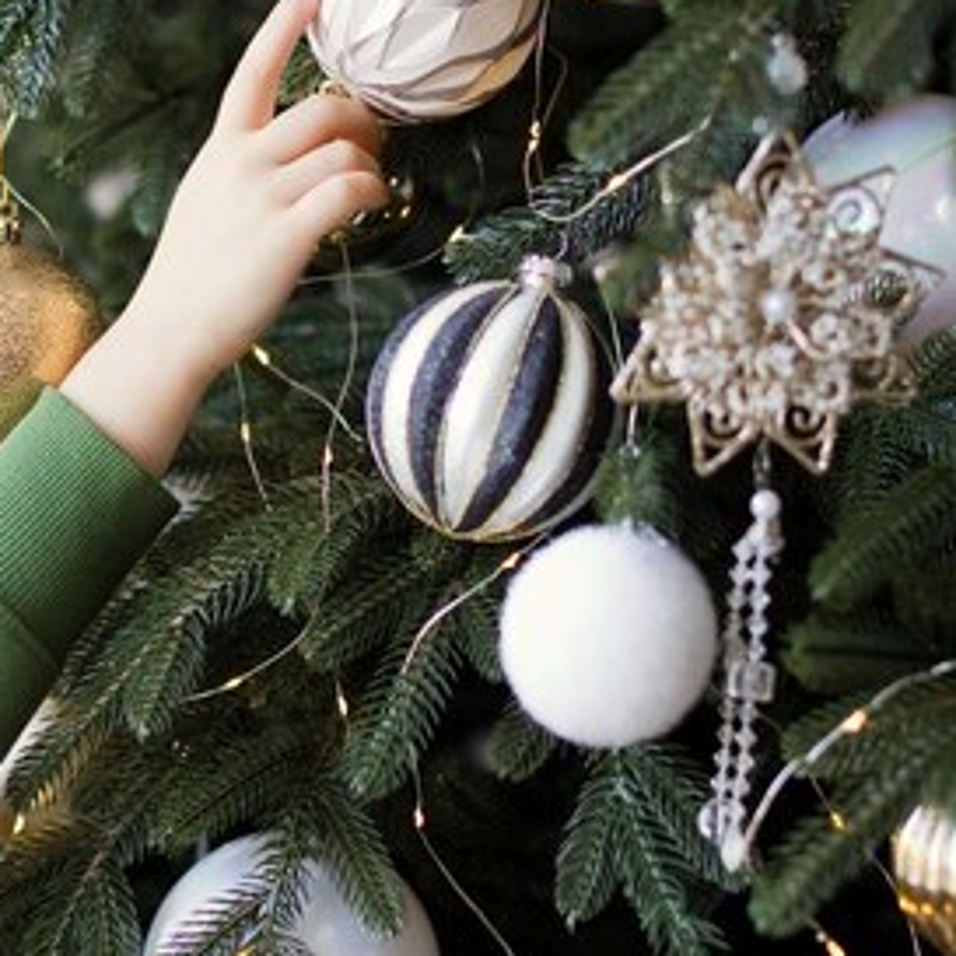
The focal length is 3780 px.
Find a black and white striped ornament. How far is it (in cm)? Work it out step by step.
Position in the image: (492, 407)
Edges: (453, 534), (537, 257)
Apparent size = sqrt((537 - 453)^2 + (534 - 257)^2) = 289 px
Physical size: about 9.1 cm
Distance = focal length * physical size / apparent size = 3780 * 9.1 / 289 = 119.0 cm
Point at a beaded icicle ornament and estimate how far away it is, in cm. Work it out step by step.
Position in the image: (768, 386)
Edges: (726, 863), (796, 155)
Apparent size = sqrt((796 - 726)^2 + (863 - 155)^2) = 711 px
Physical size: about 20.7 cm
Distance = focal length * physical size / apparent size = 3780 * 20.7 / 711 = 110.1 cm
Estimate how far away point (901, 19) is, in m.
1.054
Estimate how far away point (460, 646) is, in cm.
126.7
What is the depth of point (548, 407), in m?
1.185
